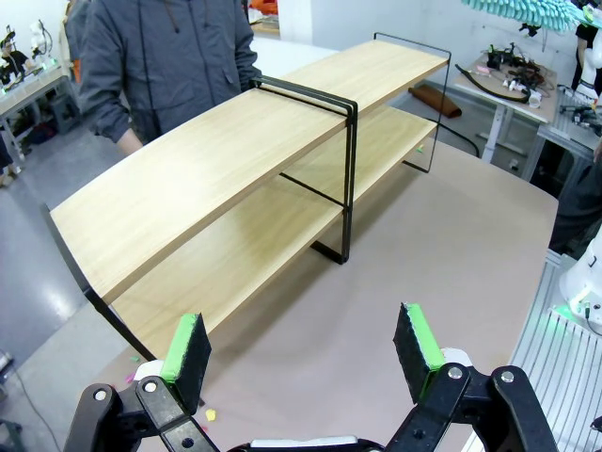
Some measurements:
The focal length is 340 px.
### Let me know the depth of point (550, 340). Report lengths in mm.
The camera is 677 mm from point (550, 340).

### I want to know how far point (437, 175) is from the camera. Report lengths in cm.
Maybe 90.0 cm.

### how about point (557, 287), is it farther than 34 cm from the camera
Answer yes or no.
Yes

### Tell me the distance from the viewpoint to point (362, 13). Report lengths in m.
1.956 m.

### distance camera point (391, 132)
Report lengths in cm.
Approximately 77.1 cm.

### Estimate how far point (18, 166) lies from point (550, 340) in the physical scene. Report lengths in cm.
Around 442.9 cm, point to point.

